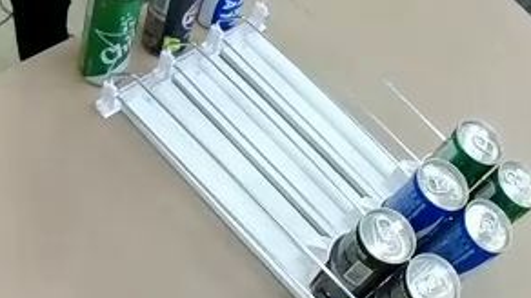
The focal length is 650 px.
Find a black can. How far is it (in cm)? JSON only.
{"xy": [382, 238], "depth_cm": 53.1}
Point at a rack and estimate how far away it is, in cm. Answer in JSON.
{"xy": [273, 155], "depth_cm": 69.2}
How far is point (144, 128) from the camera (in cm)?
65.9
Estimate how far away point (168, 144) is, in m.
0.653
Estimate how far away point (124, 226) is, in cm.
60.8
